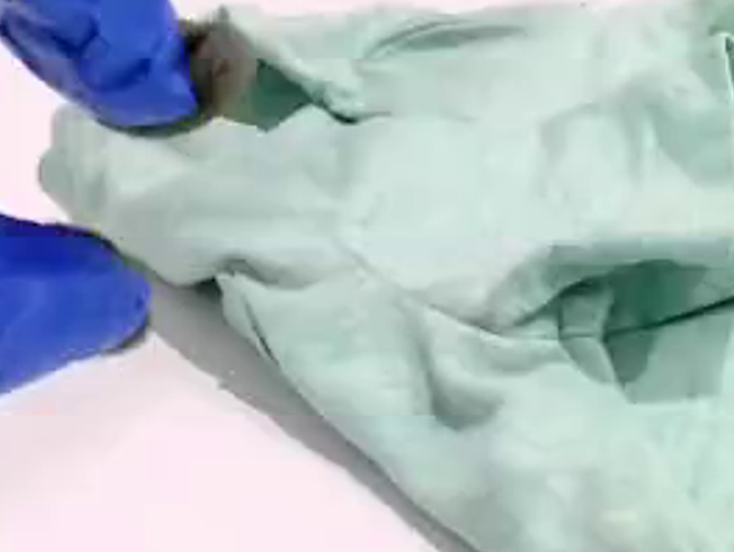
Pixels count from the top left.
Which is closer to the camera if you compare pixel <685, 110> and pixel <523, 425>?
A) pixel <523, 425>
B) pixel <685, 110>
A
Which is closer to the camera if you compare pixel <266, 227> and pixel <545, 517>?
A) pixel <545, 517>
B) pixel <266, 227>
A
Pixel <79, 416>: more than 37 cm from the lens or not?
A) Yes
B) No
B
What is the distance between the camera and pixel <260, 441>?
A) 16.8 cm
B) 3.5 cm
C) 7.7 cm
A
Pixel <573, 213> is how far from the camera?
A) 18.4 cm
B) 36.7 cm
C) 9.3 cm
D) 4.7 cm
A
